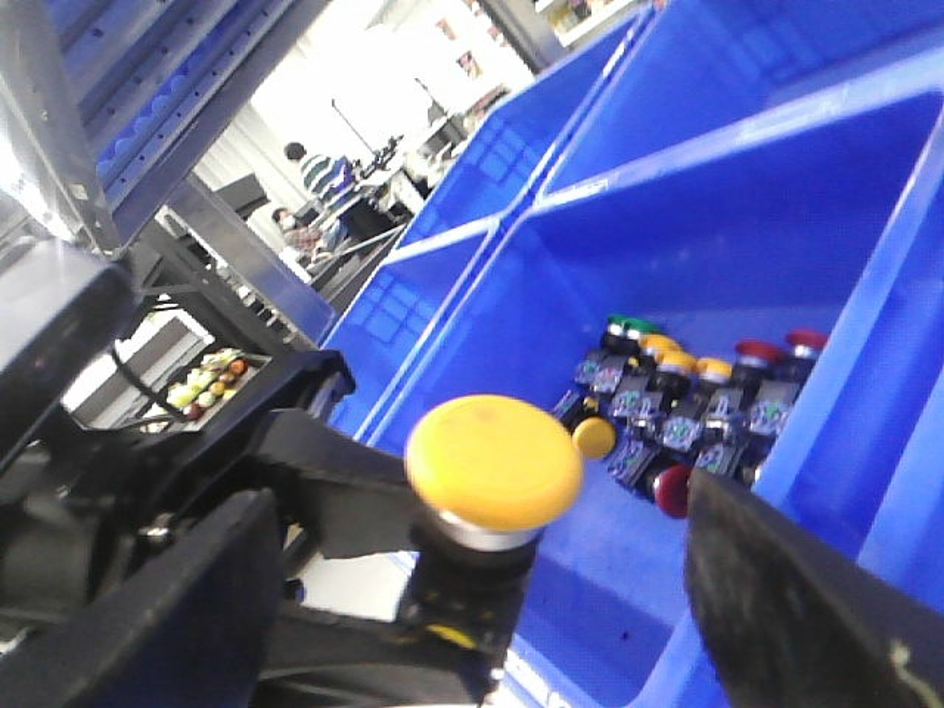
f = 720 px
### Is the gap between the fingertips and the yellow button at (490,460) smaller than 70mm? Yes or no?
Yes.

